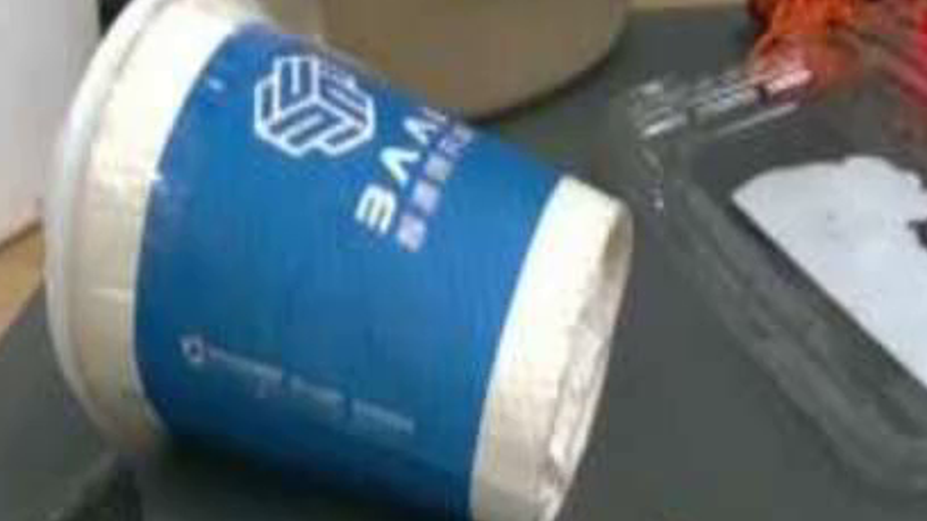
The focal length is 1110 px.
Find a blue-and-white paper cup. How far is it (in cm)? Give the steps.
Position in the image: (314, 278)
Opposite edges: (52, 177), (616, 313)
Apparent size = √((616 − 52)² + (313 − 177)²) = 580 px
Physical size ≈ 13.1 cm
Depth = focal length × physical size ÷ apparent size = 1110 × 13.1 ÷ 580 = 25.1 cm
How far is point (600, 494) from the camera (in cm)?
26.2
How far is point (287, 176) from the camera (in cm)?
24.1
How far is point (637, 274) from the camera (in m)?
0.342
